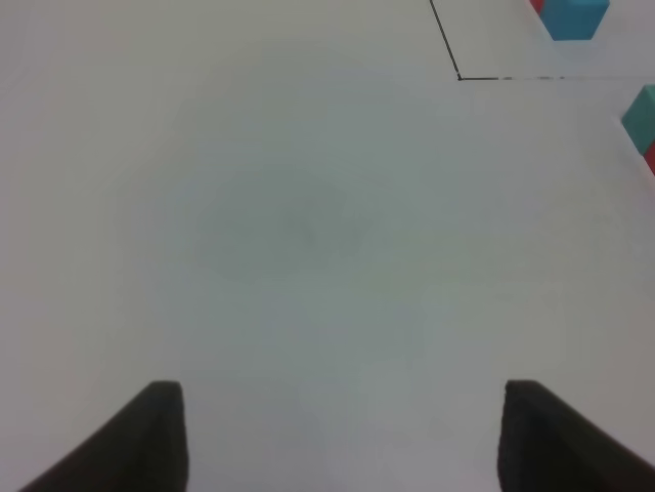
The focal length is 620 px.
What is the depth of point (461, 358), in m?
0.387
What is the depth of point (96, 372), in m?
0.359
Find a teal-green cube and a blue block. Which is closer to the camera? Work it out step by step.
Teal-green cube: at (638, 120), depth ≈ 50.3 cm
Blue block: at (569, 19), depth ≈ 57.1 cm
Comparison: 50.3 < 57.1
Closer to the camera: teal-green cube
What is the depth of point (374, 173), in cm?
46.9
